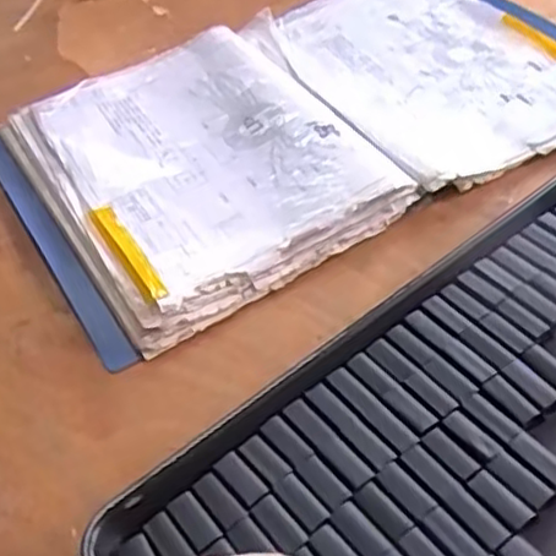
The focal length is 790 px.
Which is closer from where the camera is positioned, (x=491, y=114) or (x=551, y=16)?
(x=491, y=114)

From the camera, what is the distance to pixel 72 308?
1.735 feet

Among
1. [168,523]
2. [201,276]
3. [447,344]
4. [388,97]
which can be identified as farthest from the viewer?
[388,97]

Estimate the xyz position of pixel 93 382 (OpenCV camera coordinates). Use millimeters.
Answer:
(-112, 63, 488)

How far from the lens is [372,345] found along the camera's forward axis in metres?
0.456

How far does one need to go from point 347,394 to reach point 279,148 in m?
0.223

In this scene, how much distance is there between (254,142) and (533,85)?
0.235 metres

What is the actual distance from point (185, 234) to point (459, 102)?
254mm

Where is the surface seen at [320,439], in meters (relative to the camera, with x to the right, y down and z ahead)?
(0.023, 0.085, 0.424)

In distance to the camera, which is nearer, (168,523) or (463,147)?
(168,523)

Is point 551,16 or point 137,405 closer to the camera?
point 137,405

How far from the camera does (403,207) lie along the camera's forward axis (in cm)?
54.4

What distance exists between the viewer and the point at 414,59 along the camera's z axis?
2.250ft

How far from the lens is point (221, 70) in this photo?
67.6 cm

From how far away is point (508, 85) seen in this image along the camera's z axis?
635mm

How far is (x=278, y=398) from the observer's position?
43.6 cm

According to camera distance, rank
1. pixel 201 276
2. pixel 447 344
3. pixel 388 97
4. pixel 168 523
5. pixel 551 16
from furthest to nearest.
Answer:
pixel 551 16, pixel 388 97, pixel 201 276, pixel 447 344, pixel 168 523

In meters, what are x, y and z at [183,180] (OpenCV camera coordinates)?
(-0.071, -0.073, 0.593)

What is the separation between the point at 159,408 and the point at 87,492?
6.1cm

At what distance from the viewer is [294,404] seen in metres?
0.436

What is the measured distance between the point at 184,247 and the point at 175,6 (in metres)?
0.406

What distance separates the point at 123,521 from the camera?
39.7 cm

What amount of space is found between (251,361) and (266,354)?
0.010 meters
